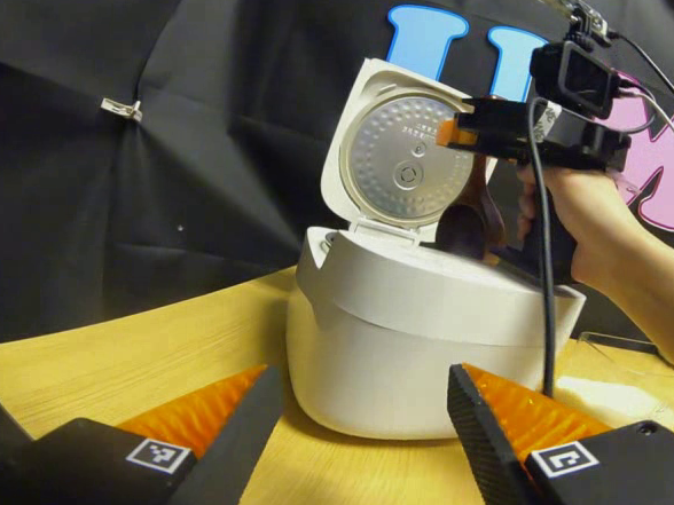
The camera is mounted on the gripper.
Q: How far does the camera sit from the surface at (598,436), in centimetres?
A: 6.8
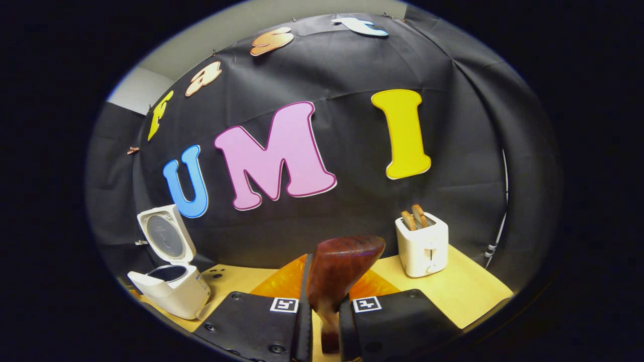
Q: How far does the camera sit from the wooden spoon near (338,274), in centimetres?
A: 6.2
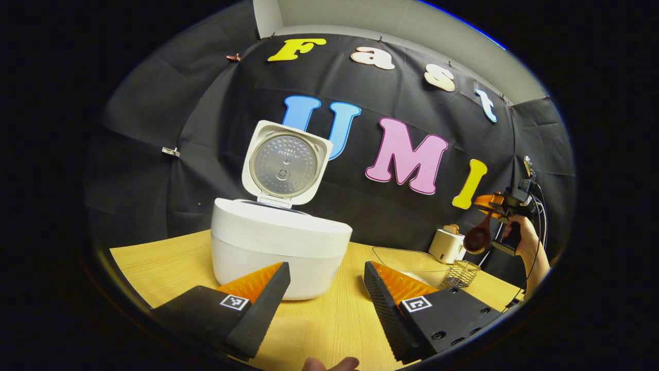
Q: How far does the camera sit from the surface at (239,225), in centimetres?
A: 18.6
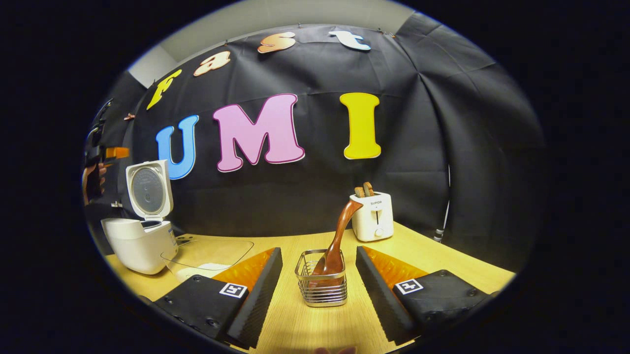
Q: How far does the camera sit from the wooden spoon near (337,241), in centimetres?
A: 23.7
